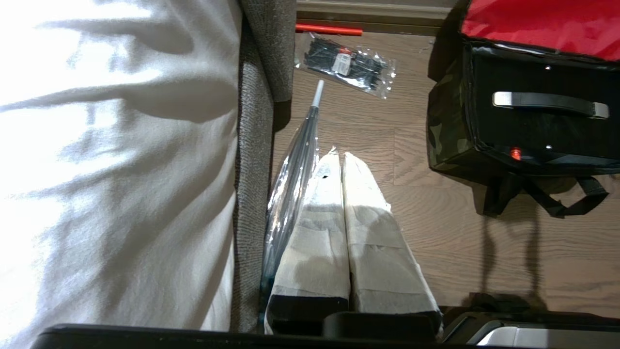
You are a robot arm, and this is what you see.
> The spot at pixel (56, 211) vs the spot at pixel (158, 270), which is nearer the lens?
the spot at pixel (56, 211)
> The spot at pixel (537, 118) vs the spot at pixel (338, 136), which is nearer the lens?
the spot at pixel (537, 118)
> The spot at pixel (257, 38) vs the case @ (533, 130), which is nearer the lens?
the spot at pixel (257, 38)
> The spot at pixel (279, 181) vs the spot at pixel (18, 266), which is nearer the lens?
the spot at pixel (18, 266)
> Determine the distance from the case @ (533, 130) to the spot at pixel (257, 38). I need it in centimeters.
around 48.9 cm
